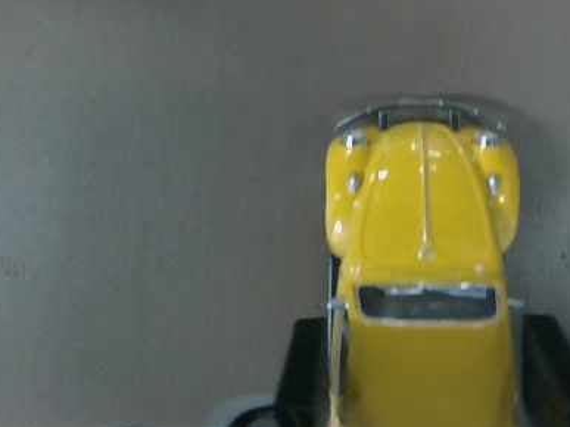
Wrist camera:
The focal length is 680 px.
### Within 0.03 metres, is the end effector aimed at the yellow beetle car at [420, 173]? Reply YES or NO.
NO

